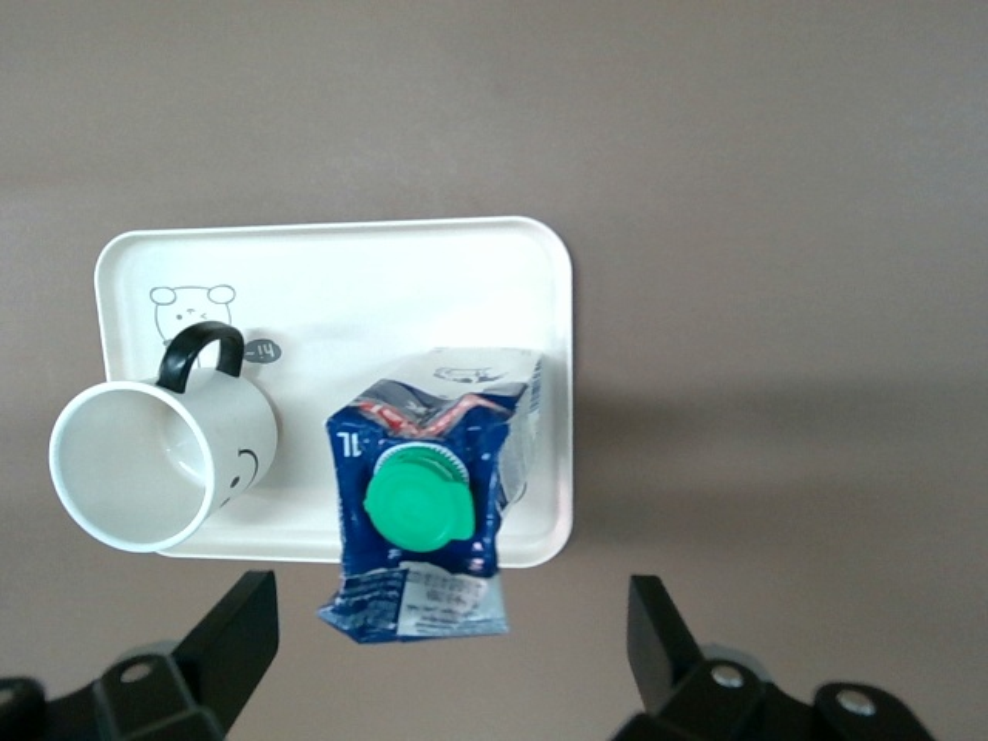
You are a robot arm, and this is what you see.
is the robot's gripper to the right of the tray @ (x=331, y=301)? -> yes
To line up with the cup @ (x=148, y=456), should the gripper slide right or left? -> left
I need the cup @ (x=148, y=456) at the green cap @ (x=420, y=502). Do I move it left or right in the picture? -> right
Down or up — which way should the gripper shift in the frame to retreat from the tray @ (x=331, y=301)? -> down
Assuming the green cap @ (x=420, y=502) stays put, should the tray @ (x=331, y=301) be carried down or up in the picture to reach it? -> down
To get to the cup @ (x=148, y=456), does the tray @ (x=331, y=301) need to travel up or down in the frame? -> down
